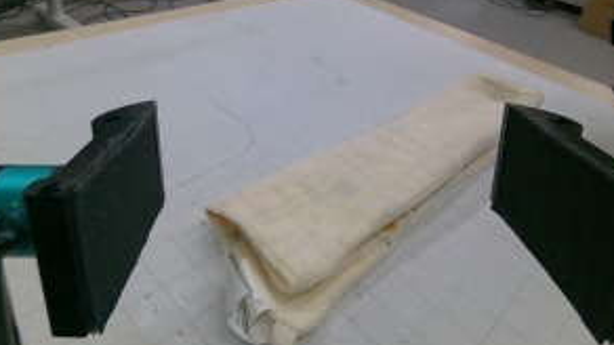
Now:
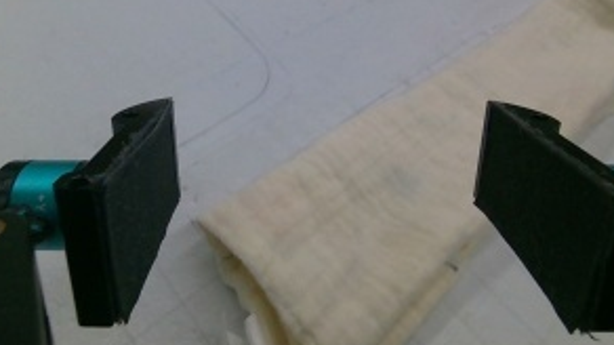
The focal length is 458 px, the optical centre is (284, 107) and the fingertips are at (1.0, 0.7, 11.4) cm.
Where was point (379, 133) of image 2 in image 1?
[329, 162]
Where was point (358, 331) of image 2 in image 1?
[316, 264]
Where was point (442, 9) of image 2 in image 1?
[379, 97]
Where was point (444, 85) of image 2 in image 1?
[376, 135]
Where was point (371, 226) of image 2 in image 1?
[324, 214]
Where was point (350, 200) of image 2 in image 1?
[309, 199]
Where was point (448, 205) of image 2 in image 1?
[377, 197]
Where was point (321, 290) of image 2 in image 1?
[290, 242]
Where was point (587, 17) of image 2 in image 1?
[483, 94]
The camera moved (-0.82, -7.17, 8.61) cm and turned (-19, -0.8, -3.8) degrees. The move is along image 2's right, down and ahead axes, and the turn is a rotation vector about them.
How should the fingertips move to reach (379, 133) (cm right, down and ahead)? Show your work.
In image 1: (329, 162)
Lens distortion: small
Without the rotation = (329, 162) rotated by (19, 0.8, 3.8) degrees = (338, 12)
Disparity in y = 12 - 133 = -121 px
Pixels from centre = 12 - 107 = -95 px
Depth = (focal length × move down - pixels from centre × move ahead) / disparity = (458 × (-7.17) - (-95) × 8.61) / (-121) = (-3283.86 - (-817.95)) / (-121) = -2465.91 / (-121) = 20.4 cm
Right of the camera = (x - centre x) × depth / focal length = (379 - 284) × 20.4 / 458 = 4.2 cm
Down from the camera = (y - centre y) × depth / focal length = (133 - 107) × 20.4 / 458 = 1.2 cm
Offset = (right, down, depth) - fingertips = (4.2, 1.2, 20.4) - (1.0, 0.7, 11.4) = (3.2, 0.5, 9.0) cm
Would closing now pinch that exact spot? no
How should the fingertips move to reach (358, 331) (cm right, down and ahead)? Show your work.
In image 1: (316, 264)
Lens distortion: small
Without the rotation = (316, 264) rotated by (19, 0.8, 3.8) degrees = (316, 108)
Disparity in y = 108 - 331 = -223 px
Pixels from centre = 108 - 107 = 1 px
Depth = (focal length × move down - pixels from centre × move ahead) / disparity = (458 × (-7.17) - 1 × 8.61) / (-223) = (-3283.86 - 8.61) / (-223) = -3292.47 / (-223) = 14.8 cm
Right of the camera = (x - centre x) × depth / focal length = (358 - 284) × 14.8 / 458 = 2.4 cm
Down from the camera = (y - centre y) × depth / focal length = (331 - 107) × 14.8 / 458 = 7.2 cm
Offset = (right, down, depth) - fingertips = (2.4, 7.2, 14.8) - (1.0, 0.7, 11.4) = (1.4, 6.5, 3.4) cm
Would closing now pinch that exact spot? no
